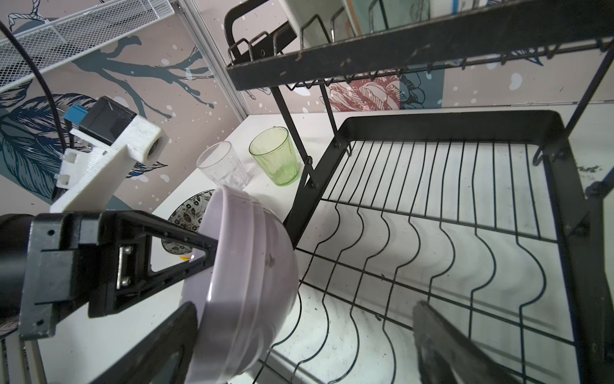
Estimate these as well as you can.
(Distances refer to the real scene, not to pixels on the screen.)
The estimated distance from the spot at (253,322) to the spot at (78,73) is 66.7 cm.
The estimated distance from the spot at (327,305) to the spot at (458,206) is 20.5 cm.
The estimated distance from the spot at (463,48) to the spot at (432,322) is 10.7 cm.
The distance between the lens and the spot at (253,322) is 11.8 cm.
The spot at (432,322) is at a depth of 7.9 cm.
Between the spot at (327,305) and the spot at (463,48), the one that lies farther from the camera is the spot at (327,305).
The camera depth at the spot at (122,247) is 15.1 cm.
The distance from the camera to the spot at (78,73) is 47.4 cm.
